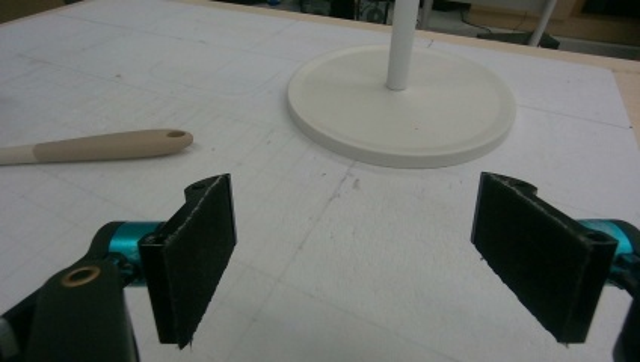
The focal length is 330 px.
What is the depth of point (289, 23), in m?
0.48
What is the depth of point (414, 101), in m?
0.29
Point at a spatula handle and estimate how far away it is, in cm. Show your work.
Location: (113, 147)
Opposite edges: (95, 136), (97, 160)
Size in the image = √((97 − 95)² + (160 − 136)²) = 24 px
Real size ≈ 1.8 cm
Distance = focal length × real size ÷ size in the image = 330 × 1.8 ÷ 24 = 24.8 cm
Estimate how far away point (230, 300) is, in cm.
16.9
